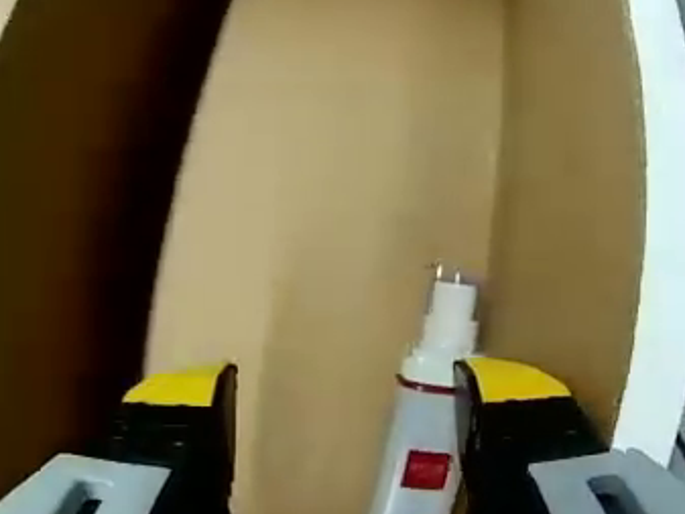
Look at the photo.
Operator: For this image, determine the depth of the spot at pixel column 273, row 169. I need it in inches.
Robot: 6.2 in
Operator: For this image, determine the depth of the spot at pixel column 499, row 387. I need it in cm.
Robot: 9.5 cm
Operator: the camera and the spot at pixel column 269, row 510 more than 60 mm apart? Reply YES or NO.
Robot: YES
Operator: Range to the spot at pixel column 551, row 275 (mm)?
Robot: 112 mm
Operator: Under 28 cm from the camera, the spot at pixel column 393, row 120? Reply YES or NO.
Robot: YES
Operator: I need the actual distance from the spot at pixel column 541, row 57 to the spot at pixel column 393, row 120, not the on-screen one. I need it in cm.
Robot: 6.3 cm
